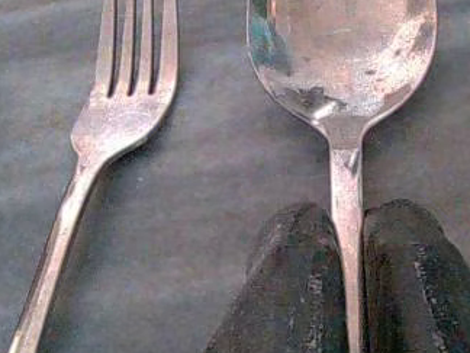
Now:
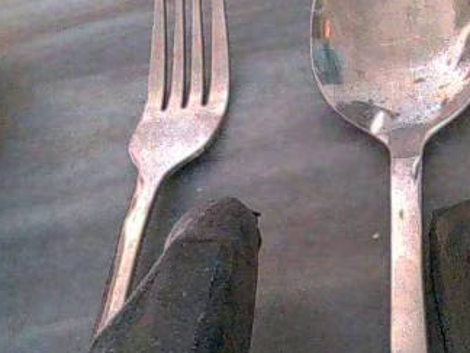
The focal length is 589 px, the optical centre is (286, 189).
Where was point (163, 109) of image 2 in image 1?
[109, 96]
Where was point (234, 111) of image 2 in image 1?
[180, 101]
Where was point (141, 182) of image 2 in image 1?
[80, 169]
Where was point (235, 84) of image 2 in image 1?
[184, 74]
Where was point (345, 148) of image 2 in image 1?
[289, 143]
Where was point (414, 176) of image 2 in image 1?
[352, 169]
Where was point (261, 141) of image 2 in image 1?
[206, 133]
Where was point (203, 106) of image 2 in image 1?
[150, 95]
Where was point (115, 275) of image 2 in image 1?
[46, 262]
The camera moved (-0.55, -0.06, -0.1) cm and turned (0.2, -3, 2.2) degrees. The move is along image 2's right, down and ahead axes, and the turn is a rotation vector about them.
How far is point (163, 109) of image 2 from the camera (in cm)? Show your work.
Match in image 1: (109, 96)
Lens distortion: small
Without the rotation = (109, 96) rotated by (-0.2, 3, -2.2) degrees = (139, 106)
Parallax in x = 139 - 163 = -24 px
Pixels from centre = 139 - 286 = -147 px
Depth = (focal length * move right - pixels from centre * move ahead) / parallax = (589 * (-0.55) - (-147) * (-0.1)) / (-24) = (-323.95 - 14.7) / (-24) = -338.65 / (-24) = 14.1 cm
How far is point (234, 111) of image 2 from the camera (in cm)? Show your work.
Match in image 1: (180, 101)
Lens distortion: small
Without the rotation = (180, 101) rotated by (-0.2, 3, -2.2) degrees = (208, 107)
Parallax in x = 208 - 234 = -26 px
Pixels from centre = 208 - 286 = -78 px
Depth = (focal length * move right - pixels from centre * move ahead) / parallax = (589 * (-0.55) - (-78) * (-0.1)) / (-26) = (-323.95 - 7.8) / (-26) = -331.75 / (-26) = 12.8 cm
